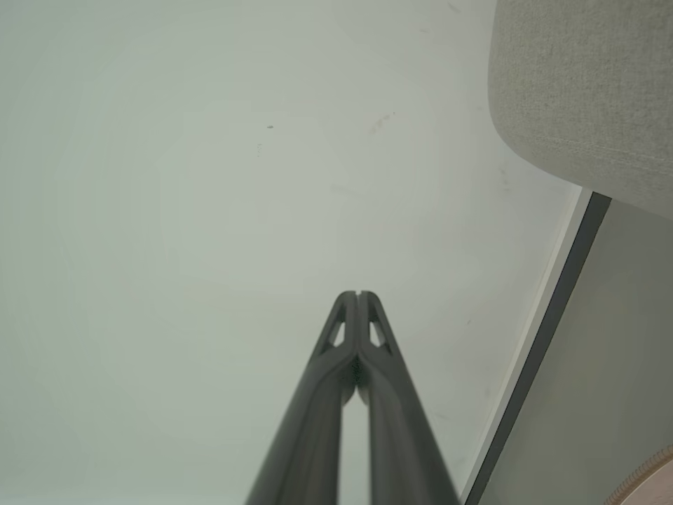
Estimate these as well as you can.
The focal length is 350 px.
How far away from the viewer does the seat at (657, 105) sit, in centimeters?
16.5 cm
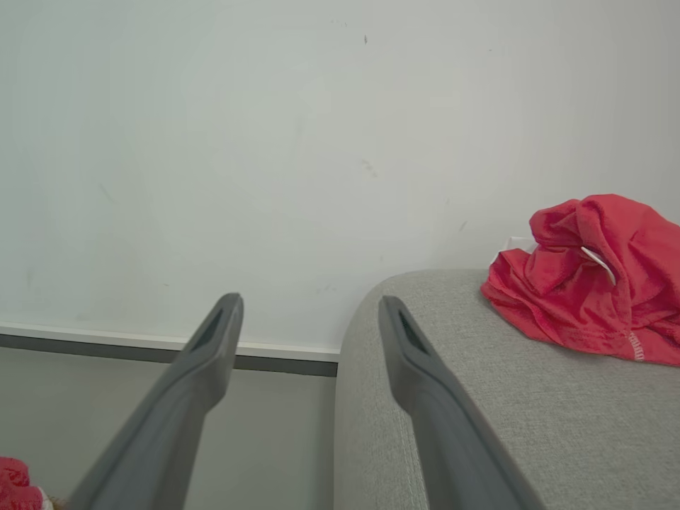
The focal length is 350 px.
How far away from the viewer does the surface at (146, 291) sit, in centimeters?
62.7 cm
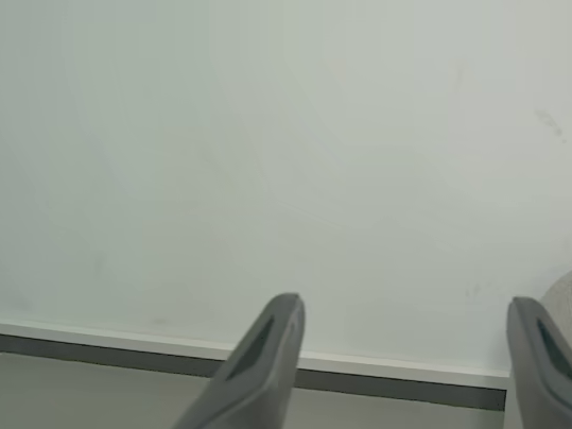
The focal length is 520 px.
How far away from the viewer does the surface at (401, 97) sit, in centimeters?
59.9 cm
